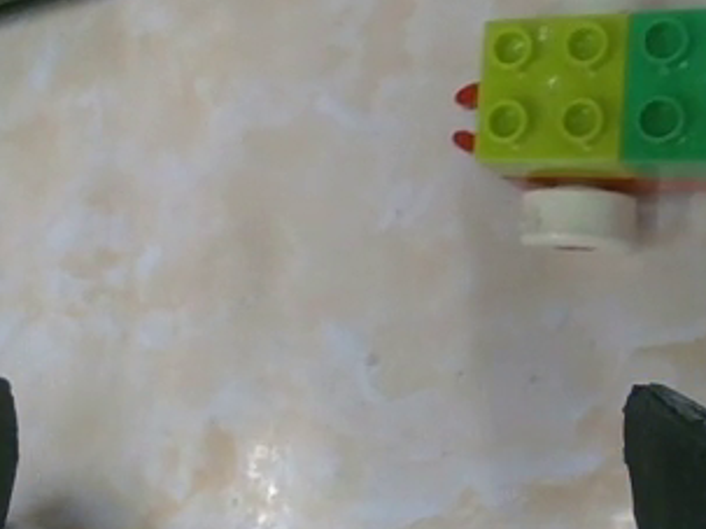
camera range to the point at (203, 301): 0.304 m.
estimated depth of the point at (245, 336): 0.296 m.
the point at (530, 266)–the point at (590, 488) distance: 0.058 m.
sensor-to-point at (229, 47) distance: 0.309 m.
est. distance the point at (203, 301) to the point at (85, 287): 0.046 m.
camera-to-point at (85, 287) distance: 0.324 m.
